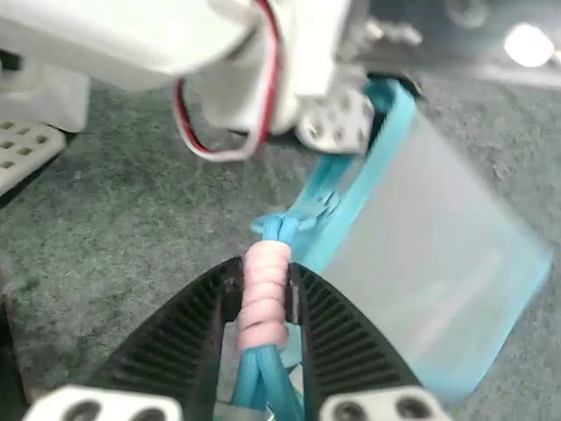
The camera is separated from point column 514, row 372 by 30.7 centimetres.
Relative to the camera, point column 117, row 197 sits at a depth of 23.1 centimetres.
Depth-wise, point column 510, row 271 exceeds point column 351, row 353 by 22.1 centimetres.
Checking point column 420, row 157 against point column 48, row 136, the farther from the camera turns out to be point column 420, row 157.
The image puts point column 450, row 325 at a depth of 29.1 centimetres.
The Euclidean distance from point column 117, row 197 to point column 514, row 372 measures 31.5 centimetres.
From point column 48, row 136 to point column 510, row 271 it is 33.3 centimetres.
